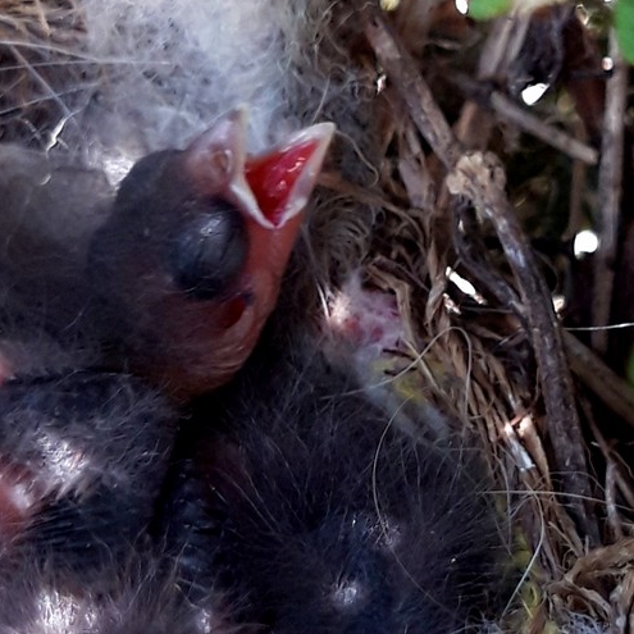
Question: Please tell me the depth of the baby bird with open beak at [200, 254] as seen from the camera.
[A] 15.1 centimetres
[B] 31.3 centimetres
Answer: [A]

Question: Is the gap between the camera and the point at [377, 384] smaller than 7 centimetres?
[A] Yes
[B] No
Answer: [B]

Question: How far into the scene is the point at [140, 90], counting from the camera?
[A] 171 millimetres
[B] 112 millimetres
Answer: [A]

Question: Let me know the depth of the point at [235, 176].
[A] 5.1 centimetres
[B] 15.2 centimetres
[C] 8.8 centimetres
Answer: [B]

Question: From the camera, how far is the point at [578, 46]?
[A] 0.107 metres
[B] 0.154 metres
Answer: [B]

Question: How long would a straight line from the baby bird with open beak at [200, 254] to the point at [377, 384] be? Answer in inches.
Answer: 0.8 inches.

